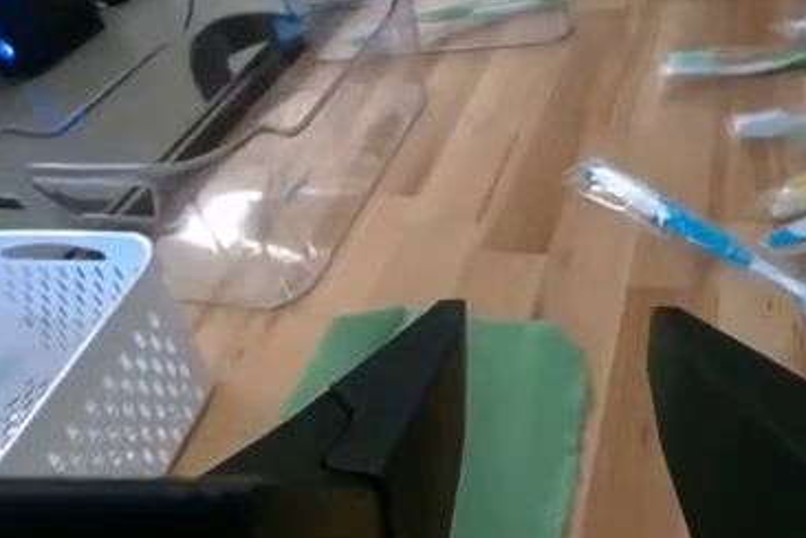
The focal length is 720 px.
required lateral move for the loose blue toothbrush at pixel <723, 245> - right
forward gap from the fingertips along the tool axis to the loose blue toothbrush at pixel <723, 245> - 277 millimeters
